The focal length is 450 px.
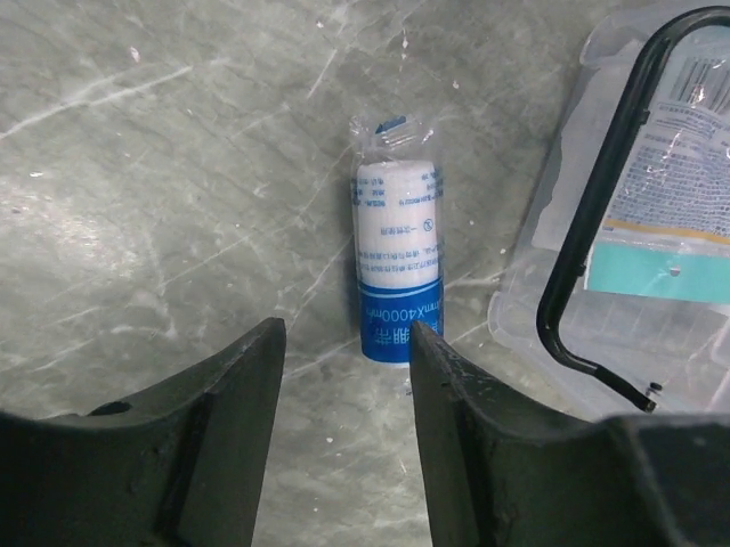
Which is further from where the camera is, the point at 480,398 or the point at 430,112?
the point at 430,112

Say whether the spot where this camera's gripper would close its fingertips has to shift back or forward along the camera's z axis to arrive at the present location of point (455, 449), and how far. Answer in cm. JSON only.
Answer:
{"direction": "back", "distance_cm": 8.6}

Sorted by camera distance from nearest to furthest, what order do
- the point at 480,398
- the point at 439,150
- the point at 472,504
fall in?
the point at 472,504
the point at 480,398
the point at 439,150

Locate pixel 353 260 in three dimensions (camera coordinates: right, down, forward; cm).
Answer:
(-0.5, -0.7, 19.5)

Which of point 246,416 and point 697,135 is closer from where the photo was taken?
point 246,416

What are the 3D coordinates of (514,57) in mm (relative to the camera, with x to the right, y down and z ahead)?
(63, -91, 184)

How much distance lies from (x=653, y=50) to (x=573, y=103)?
7.6cm

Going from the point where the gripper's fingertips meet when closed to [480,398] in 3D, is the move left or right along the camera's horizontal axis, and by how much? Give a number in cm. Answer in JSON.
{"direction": "right", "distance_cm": 2.1}

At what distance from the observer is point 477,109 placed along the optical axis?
18.7cm

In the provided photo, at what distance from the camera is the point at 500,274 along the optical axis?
21.7cm

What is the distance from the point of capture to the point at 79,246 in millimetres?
165

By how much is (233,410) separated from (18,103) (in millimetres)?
135

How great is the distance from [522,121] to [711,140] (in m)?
0.069

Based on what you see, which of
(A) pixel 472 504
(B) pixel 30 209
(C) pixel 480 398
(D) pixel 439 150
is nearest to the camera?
(A) pixel 472 504

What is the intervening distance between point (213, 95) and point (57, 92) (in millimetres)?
50

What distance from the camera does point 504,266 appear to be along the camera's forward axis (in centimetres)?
21.7

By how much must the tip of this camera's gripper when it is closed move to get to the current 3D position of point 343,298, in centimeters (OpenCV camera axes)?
(-1.0, -0.9, 5.0)

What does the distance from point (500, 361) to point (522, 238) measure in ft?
0.218

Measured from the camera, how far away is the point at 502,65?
18.4 centimetres

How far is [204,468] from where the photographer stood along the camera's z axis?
0.070 metres

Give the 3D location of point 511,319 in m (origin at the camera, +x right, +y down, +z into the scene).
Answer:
(0.075, 0.022, 0.228)

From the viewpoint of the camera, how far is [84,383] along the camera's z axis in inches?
7.15

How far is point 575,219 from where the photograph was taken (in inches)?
5.43

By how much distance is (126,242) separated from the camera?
16.8cm

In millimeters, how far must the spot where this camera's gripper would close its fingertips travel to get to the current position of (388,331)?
29

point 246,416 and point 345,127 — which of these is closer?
point 246,416

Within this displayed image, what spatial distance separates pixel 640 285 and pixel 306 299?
141 millimetres
